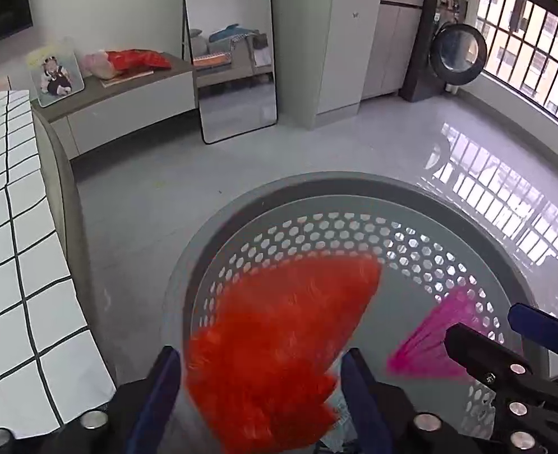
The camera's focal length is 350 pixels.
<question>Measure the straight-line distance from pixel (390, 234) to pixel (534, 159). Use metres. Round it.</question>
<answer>Approx. 2.4 meters.</answer>
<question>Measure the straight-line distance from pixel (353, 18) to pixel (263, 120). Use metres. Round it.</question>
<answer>Approx. 0.7 meters.</answer>
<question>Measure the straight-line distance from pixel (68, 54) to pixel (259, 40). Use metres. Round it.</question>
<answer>Approx. 0.8 meters.</answer>
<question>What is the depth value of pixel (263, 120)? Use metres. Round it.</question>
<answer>Approx. 1.7 meters.</answer>
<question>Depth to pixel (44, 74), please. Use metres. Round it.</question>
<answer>Approx. 1.0 meters.</answer>
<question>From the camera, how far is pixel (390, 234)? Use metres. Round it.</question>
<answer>Approx. 0.3 meters.</answer>
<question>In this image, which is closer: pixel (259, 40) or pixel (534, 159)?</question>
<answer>Pixel (259, 40).</answer>
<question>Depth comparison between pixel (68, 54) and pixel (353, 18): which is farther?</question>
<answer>Pixel (353, 18).</answer>
